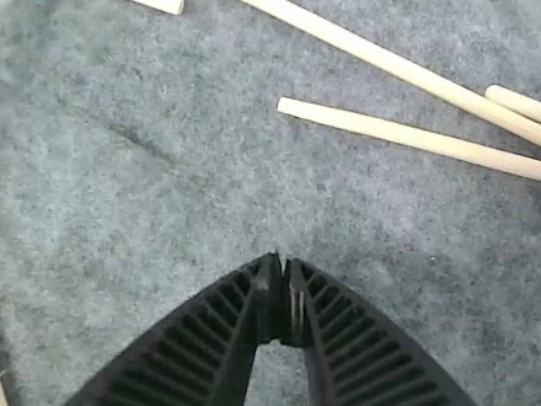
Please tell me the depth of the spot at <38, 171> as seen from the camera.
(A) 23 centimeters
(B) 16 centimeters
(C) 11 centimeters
B
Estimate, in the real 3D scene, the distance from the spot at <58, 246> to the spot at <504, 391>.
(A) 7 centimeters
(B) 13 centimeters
B
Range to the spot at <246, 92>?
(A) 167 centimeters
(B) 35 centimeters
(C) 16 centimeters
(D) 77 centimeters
C
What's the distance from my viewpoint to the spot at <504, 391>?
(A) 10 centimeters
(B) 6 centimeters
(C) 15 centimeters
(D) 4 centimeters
C
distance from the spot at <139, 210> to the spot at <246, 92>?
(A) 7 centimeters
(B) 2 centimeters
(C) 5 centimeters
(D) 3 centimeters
C
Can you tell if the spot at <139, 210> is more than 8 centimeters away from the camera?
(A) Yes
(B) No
A
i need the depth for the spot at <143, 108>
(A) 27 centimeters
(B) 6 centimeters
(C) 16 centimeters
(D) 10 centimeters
C
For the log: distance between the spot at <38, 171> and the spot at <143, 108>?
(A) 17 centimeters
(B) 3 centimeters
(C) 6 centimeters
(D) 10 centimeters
B
